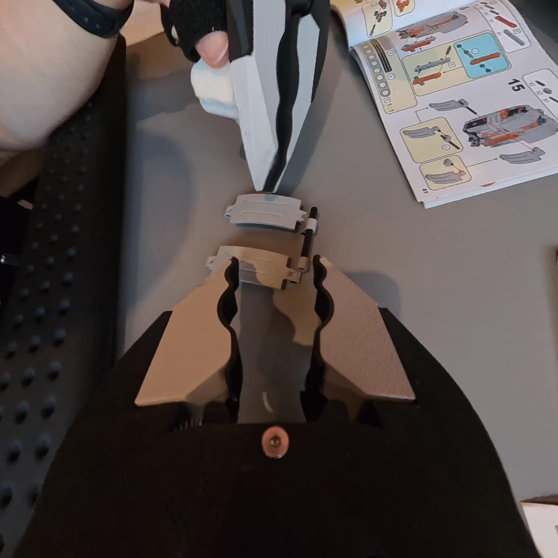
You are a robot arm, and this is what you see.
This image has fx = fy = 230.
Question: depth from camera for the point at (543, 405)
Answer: roughly 116mm

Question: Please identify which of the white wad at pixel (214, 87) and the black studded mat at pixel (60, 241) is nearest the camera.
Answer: the white wad

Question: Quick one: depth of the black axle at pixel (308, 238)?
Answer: roughly 165mm

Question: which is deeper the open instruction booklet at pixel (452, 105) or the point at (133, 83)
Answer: the point at (133, 83)

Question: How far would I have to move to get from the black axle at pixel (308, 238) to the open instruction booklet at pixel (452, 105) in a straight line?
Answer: roughly 155mm

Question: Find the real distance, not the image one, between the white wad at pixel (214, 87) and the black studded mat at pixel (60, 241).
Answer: roughly 175mm

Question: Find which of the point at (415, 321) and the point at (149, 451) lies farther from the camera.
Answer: the point at (415, 321)

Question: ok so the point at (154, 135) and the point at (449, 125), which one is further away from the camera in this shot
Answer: the point at (154, 135)

